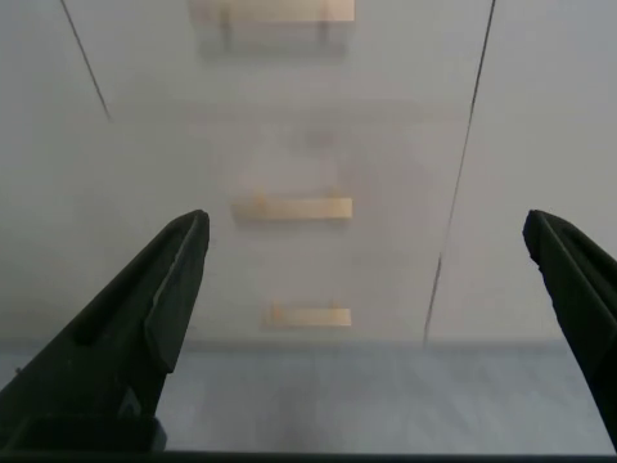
Which one is farther, camera-wise: point 363,77 or point 600,237?
point 600,237
Distance between point 381,215 and point 359,349 please
Report lengths in inches.
about 13.1 inches
depth of point 112,90
Report lengths in inches.
about 18.2 inches
i need the depth for point 381,215
Report lengths in inches.
about 22.1 inches
Compute the depth of point 359,349 in camera coordinates. Report lengths in inches.
about 31.0 inches
How far does point 253,391 lie from the point of view of this shot in inches?
about 29.2 inches
